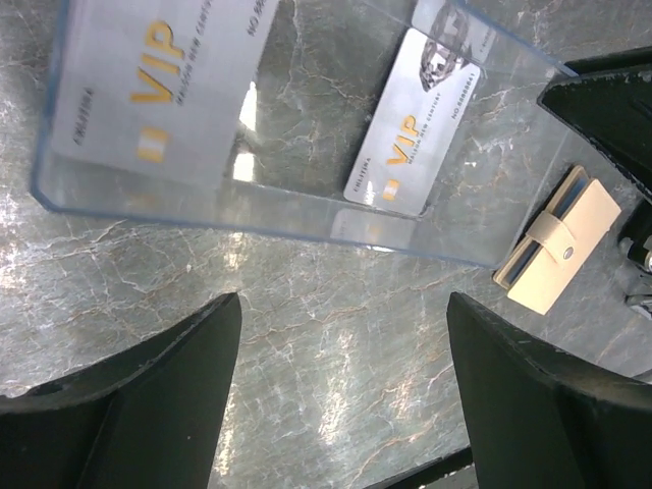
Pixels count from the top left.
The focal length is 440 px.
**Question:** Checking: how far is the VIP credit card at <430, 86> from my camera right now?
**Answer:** Around 0.228 m.

